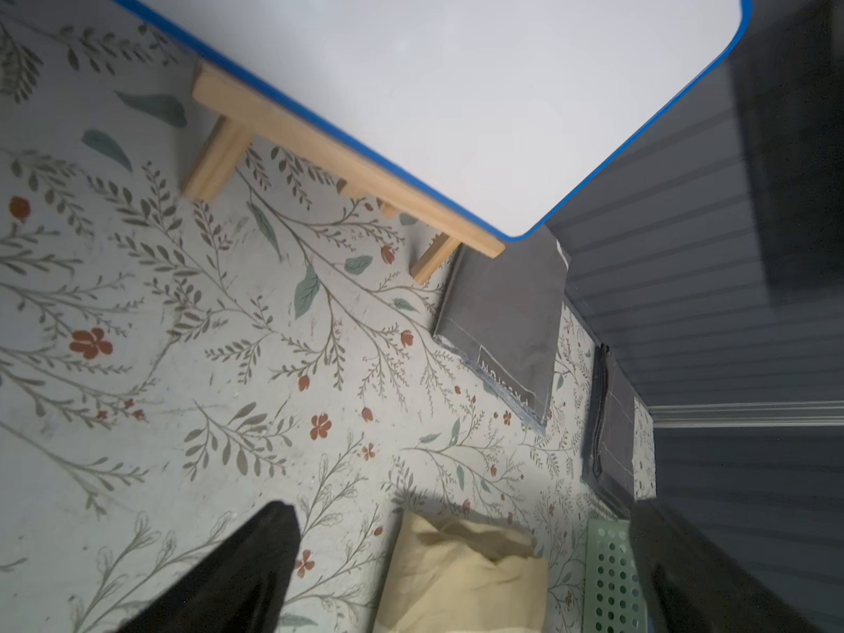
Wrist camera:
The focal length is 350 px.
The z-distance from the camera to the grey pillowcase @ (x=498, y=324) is 15.8 in.
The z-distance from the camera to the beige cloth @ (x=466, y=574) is 11.2 in.
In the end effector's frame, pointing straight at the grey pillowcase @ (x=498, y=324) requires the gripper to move down.
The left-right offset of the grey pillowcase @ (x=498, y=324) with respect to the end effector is 1.7 in right.
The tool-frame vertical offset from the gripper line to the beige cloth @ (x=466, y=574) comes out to 8.5 in down.
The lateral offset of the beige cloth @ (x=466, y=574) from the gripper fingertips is 0.2 in right.
